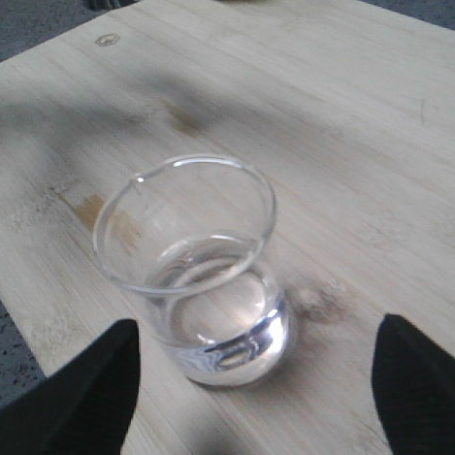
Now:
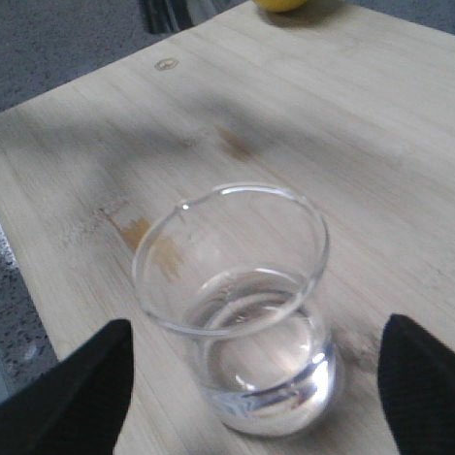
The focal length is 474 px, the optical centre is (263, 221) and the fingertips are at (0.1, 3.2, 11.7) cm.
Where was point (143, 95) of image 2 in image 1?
[85, 72]
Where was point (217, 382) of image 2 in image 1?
[180, 340]
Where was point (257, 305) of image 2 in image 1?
[214, 270]
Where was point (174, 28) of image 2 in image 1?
[114, 3]
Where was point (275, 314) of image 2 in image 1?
[228, 273]
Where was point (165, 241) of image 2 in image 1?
[120, 215]
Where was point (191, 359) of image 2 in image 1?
[154, 321]
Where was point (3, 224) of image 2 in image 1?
out of view
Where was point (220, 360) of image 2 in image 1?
[182, 321]
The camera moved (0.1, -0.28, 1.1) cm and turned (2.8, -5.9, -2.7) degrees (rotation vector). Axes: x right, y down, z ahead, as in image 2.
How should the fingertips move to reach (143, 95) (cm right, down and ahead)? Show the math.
Same point in image 1: (85, 72)
Lens distortion: small
Without the rotation = (85, 72) rotated by (-2.8, 5.9, 2.7) degrees = (147, 95)
Disparity in x = 147 - 143 = 4 px, too small to triangulate
Depth by eye ~ 31.4 cm
Right of the camera = (x - centre x) * depth / focal length = (143 - 263) * 31.4 / 474 = -7.9 cm
Down from the camera = (y - centre y) * depth / focal length = (95 - 221) * 31.4 / 474 = -8.3 cm
Offset = (right, down, depth) - fingertips = (-7.9, -8.3, 31.4) - (0.1, 3.2, 11.7) = (-8.0, -11.5, 19.7) cm
Between the fingers? no
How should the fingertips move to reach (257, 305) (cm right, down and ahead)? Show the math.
Same point in image 1: (214, 270)
Lens distortion: small
Without the rotation = (214, 270) rotated by (-2.8, 5.9, 2.7) degrees = (260, 292)
Disparity in y = 292 - 305 = -13 px
Pixels from centre = 292 - 221 = 71 px
Depth = (focal length * move down - pixels from centre * move ahead) / disparity = (474 * (-0.28) - 71 * 1.1) / (-13) = (-132.72 - 78.1) / (-13) = -210.82 / (-13) = 16.2 cm
Right of the camera = (x - centre x) * depth / focal length = (257 - 263) * 16.2 / 474 = -0.2 cm
Down from the camera = (y - centre y) * depth / focal length = (305 - 221) * 16.2 / 474 = 2.9 cm
Offset = (right, down, depth) - fingertips = (-0.2, 2.9, 16.2) - (0.1, 3.2, 11.7) = (-0.3, -0.3, 4.5) cm
Between the fingers? no
